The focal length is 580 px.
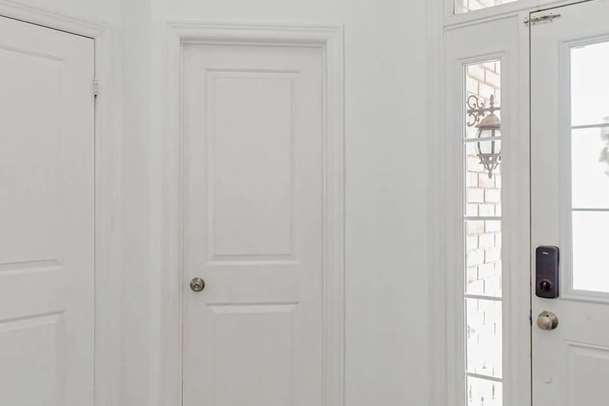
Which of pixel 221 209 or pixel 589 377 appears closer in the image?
pixel 589 377

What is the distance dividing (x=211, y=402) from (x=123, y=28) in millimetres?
1719

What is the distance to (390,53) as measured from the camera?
2.48 metres

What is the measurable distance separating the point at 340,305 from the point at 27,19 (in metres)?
1.74

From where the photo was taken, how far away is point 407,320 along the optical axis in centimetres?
244

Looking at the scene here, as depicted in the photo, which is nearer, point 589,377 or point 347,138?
point 589,377

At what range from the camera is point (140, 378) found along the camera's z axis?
2.50 metres

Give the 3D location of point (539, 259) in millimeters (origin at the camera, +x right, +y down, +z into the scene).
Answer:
(843, 204, 2073)

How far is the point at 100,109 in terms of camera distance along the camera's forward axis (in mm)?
2542

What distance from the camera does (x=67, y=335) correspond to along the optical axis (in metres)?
2.43

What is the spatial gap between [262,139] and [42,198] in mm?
943

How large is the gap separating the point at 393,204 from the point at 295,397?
0.97 metres

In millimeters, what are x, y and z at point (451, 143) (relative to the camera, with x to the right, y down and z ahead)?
(582, -233, 2304)

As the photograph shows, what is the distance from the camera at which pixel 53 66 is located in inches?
94.2

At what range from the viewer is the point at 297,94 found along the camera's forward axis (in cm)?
260

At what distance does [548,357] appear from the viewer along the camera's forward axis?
6.78ft

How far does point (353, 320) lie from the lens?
253cm

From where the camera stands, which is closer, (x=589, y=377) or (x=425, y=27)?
(x=589, y=377)

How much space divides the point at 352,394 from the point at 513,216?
41.1 inches

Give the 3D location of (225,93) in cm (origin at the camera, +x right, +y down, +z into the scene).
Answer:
(-35, -48, 257)

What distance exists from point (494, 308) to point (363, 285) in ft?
1.85
